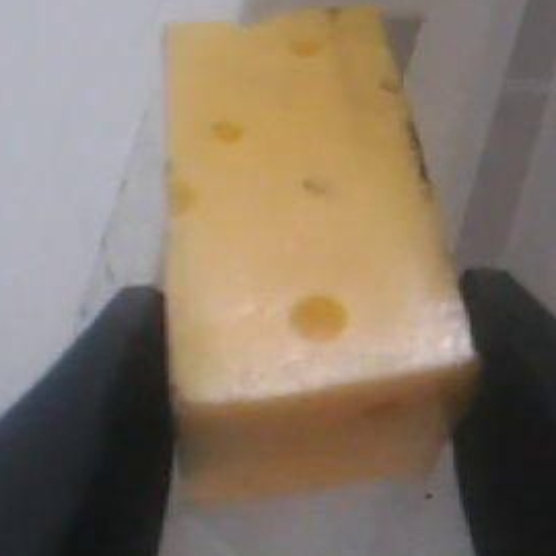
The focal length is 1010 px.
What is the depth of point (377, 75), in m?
0.131
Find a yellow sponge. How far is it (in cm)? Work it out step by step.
Position in the image: (303, 248)
Edges: (162, 269), (442, 234)
Span in pixels = √((442 - 162)² + (269 - 234)²) = 282 px
Physical span ≈ 3.1 cm
Depth = focal length · physical span / span in pixels = 1010 · 3.1 / 282 = 11.1 cm
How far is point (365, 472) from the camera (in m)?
0.114
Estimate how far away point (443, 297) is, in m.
0.106
